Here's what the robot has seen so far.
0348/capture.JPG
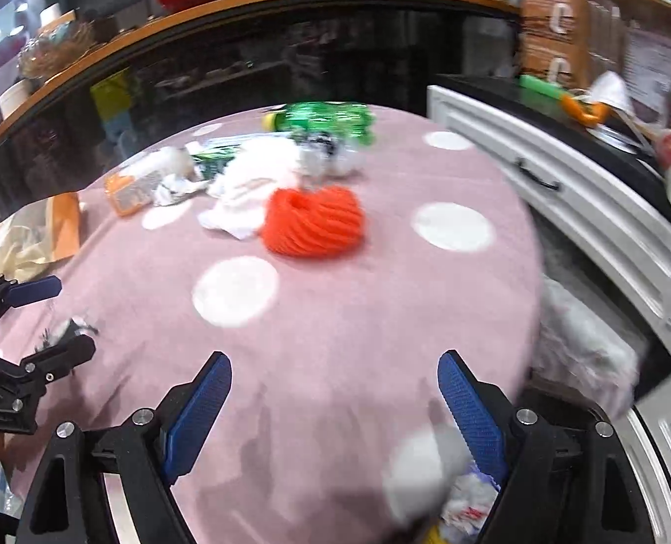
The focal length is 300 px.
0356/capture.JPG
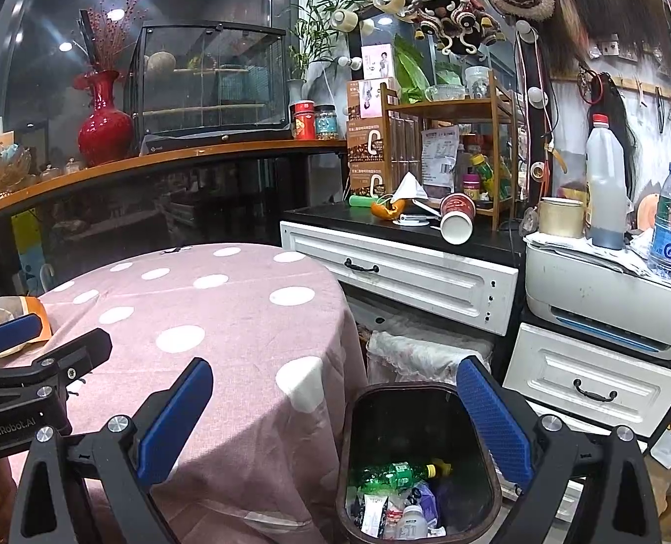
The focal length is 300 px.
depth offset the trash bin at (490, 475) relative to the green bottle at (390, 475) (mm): -213
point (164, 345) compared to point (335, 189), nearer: point (164, 345)
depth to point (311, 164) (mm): 1525
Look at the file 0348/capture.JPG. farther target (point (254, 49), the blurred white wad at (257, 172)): point (254, 49)
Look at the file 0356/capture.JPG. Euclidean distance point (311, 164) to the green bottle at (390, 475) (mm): 1429
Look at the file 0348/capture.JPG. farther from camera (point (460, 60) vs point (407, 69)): point (407, 69)
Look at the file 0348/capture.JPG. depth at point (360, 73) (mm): 1210
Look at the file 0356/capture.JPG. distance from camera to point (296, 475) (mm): 283
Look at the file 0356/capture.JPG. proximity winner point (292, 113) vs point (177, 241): point (292, 113)
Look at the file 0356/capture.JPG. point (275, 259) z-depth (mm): 656
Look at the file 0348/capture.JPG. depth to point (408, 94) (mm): 1294
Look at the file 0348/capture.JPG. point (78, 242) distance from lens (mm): 290
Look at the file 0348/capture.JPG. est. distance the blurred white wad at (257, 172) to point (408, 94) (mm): 1380
